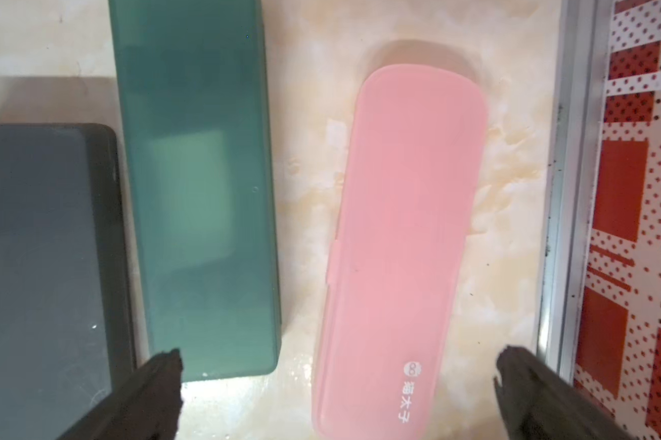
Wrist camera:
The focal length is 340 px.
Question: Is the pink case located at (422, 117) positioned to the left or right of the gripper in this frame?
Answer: right

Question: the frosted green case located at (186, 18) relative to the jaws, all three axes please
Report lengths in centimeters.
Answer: left 7.7 centimeters, up 8.2 centimeters and forward 11.6 centimeters

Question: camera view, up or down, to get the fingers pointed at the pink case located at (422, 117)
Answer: up

